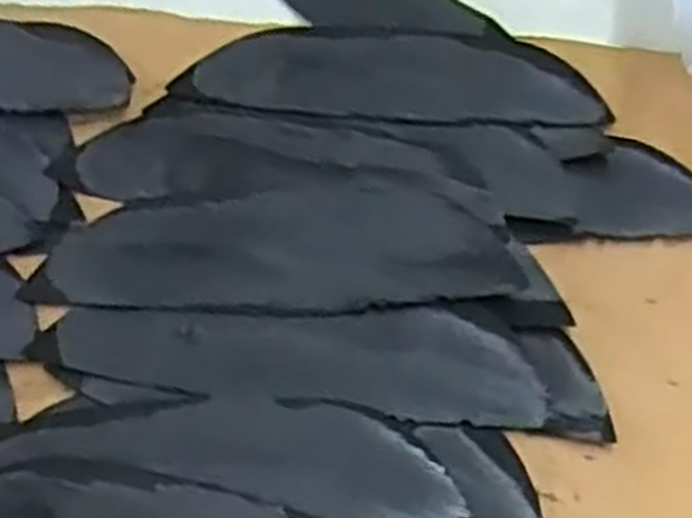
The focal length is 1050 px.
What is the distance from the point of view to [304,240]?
33.7cm

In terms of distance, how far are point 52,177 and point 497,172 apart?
151 millimetres

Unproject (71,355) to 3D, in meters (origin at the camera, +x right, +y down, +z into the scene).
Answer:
(-0.082, 0.029, 0.321)

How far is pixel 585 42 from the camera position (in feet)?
1.300

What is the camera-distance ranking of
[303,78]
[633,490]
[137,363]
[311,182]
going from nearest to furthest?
1. [633,490]
2. [137,363]
3. [311,182]
4. [303,78]

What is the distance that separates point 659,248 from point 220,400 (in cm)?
14.5

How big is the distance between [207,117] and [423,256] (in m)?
0.103

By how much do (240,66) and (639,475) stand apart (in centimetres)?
21.0

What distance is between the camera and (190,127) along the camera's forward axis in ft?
1.243

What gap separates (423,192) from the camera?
0.344m

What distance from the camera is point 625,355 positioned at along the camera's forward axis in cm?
30.7

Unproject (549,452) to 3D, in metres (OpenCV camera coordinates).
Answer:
(0.057, 0.055, 0.291)

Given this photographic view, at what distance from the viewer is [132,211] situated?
355 mm

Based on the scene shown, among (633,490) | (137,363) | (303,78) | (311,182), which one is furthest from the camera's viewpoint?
(303,78)

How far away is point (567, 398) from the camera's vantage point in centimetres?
29.9

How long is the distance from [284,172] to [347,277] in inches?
2.10

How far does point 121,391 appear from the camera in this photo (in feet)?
1.026

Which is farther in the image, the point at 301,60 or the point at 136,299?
the point at 301,60

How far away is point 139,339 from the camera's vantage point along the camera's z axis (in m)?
0.324

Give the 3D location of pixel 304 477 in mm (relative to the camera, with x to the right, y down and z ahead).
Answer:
(-11, 60, 288)

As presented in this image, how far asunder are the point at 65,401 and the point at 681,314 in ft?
0.612

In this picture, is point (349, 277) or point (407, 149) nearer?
point (349, 277)

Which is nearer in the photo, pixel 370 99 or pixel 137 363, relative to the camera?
pixel 137 363
